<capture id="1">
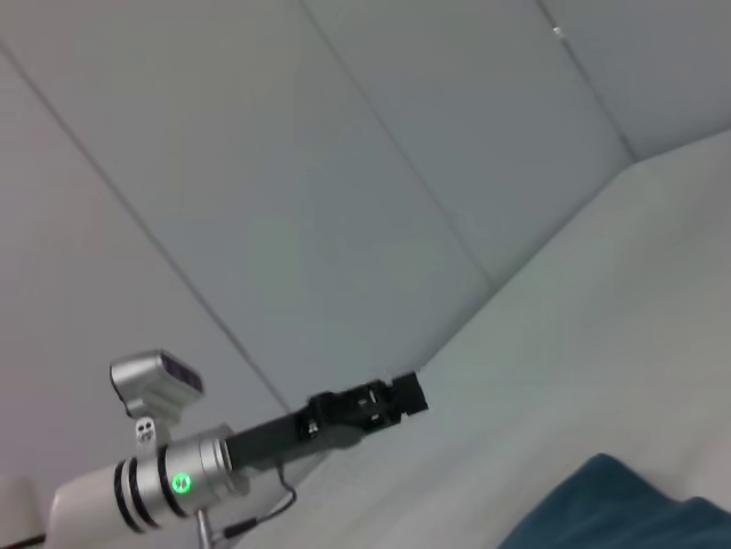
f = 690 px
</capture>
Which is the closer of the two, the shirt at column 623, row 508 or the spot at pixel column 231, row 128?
the shirt at column 623, row 508
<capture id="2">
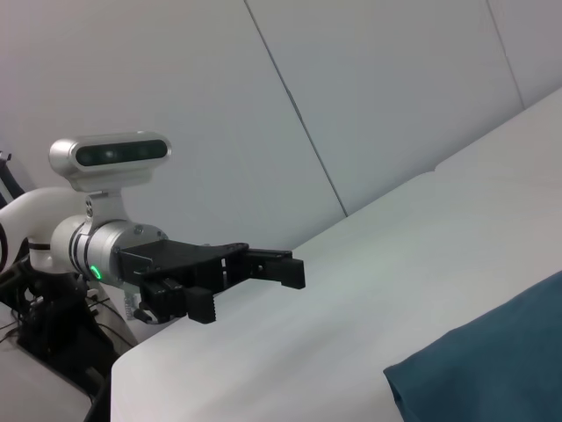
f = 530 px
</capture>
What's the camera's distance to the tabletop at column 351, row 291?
64.1 cm
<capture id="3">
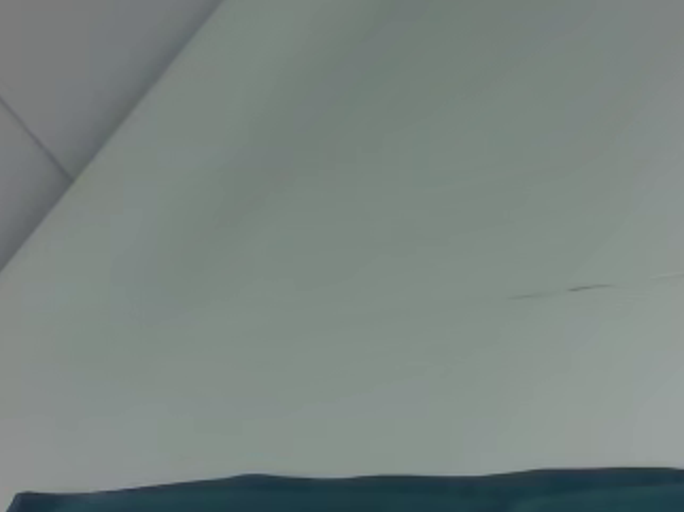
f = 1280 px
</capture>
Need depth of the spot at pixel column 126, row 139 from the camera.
105.8 cm
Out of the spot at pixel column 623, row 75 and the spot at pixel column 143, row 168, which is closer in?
the spot at pixel column 623, row 75
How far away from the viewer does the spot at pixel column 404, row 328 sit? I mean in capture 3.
57.2 cm
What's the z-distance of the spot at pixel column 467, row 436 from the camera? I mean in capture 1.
72.5 cm
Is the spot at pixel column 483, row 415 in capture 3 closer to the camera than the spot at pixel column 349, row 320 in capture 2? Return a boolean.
true
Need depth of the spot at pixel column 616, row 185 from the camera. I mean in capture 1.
117.4 cm
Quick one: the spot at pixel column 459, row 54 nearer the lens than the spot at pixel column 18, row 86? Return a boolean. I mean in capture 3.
true
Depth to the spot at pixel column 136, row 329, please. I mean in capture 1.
85.2 cm
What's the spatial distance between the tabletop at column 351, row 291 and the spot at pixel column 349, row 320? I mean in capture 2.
6.4 cm
